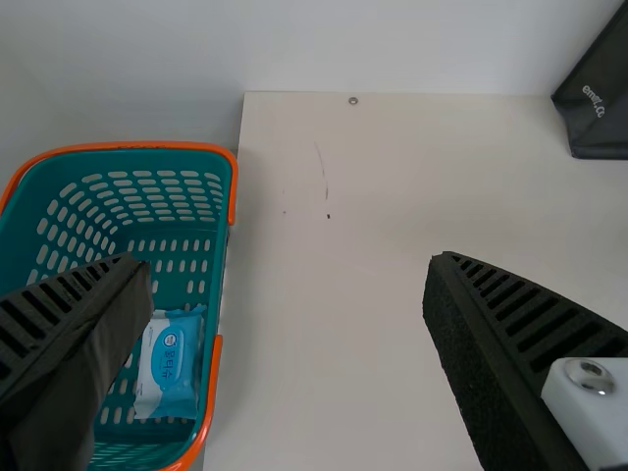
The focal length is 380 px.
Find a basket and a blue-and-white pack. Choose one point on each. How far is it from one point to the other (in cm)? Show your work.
Basket: at (83, 203), depth ≈ 54.6 cm
Blue-and-white pack: at (167, 392), depth ≈ 48.7 cm
Difference across the image ≈ 28.4 cm
Depth difference = 54.6 - 48.7 = 5.9 cm
Straight-line distance = √(difference across the image² + depth difference²) = √(28.4² + 5.9²) = 29.0 cm
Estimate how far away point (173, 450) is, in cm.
41.9
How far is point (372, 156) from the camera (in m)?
0.55
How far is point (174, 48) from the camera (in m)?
0.53
